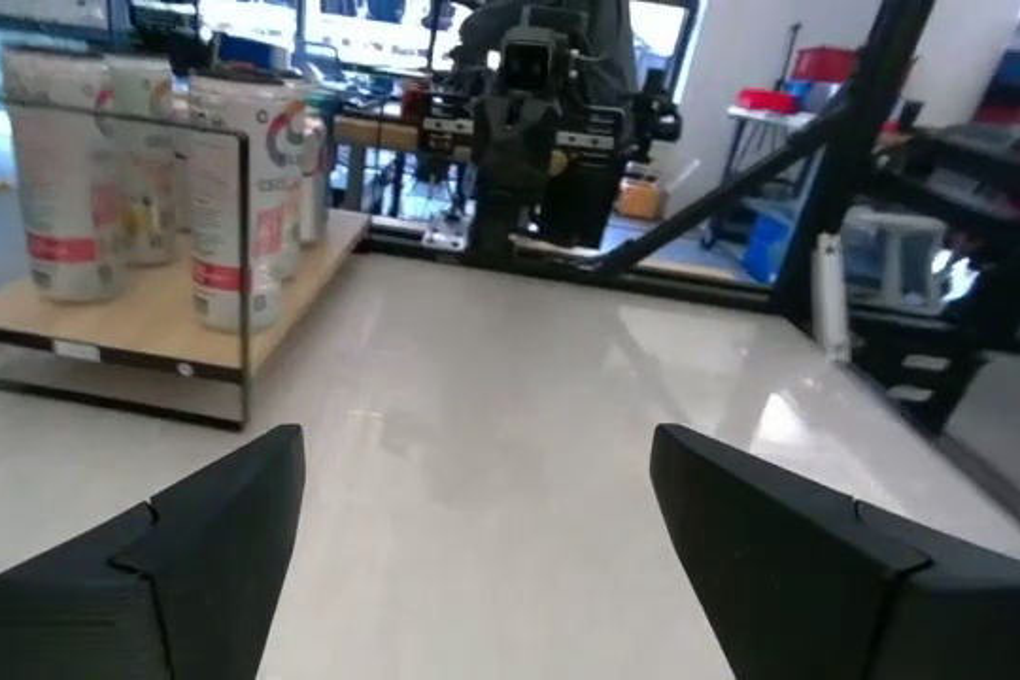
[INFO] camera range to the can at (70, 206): 38.2 cm
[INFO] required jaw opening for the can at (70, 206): 5.7 cm
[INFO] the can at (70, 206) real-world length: 15.3 cm
